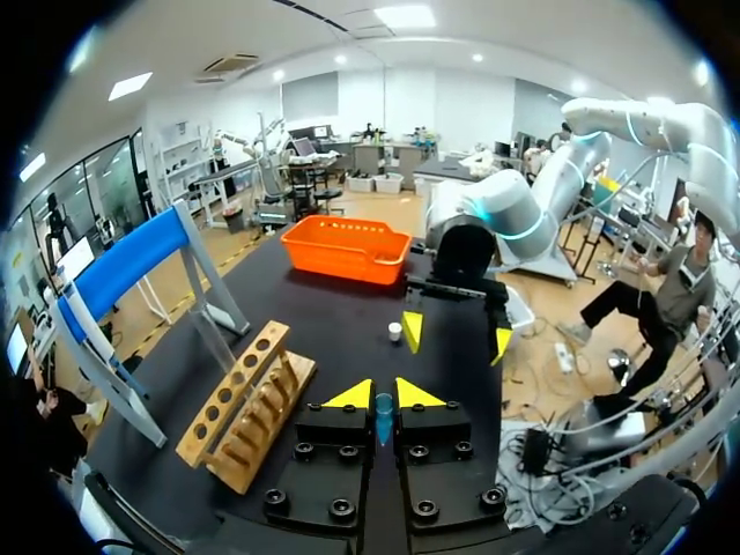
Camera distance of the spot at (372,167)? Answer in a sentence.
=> The spot at (372,167) lies at roughly 11.9 feet from the camera.
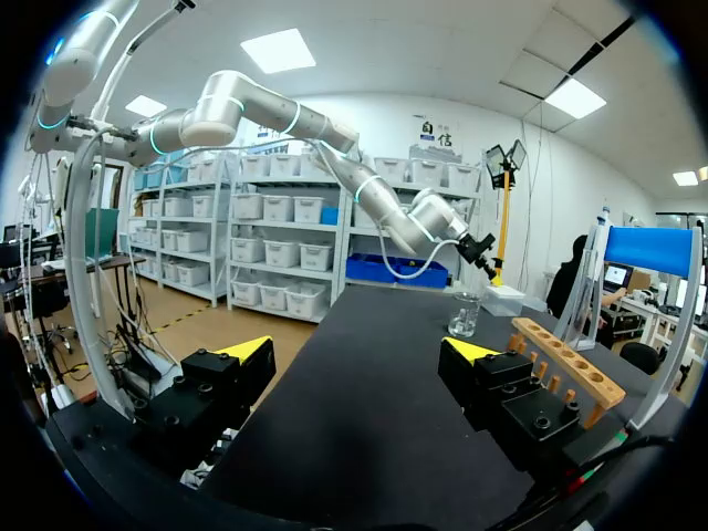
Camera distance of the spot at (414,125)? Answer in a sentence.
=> The spot at (414,125) lies at roughly 7.4 feet from the camera.
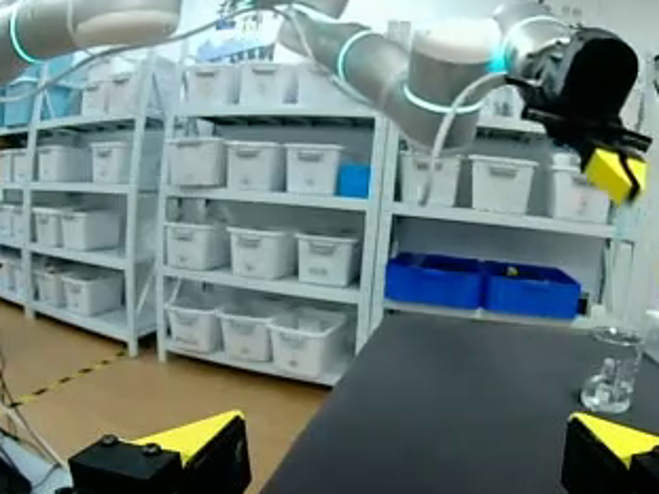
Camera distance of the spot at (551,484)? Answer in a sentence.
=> The spot at (551,484) lies at roughly 0.9 feet from the camera.
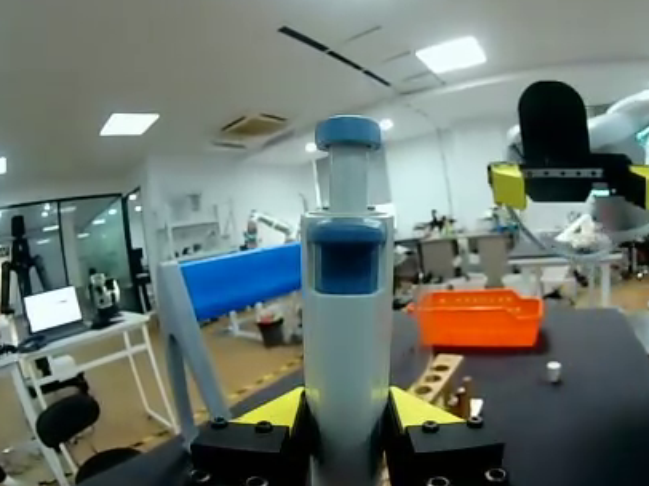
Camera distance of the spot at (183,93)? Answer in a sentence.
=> The spot at (183,93) lies at roughly 9.7 feet from the camera.
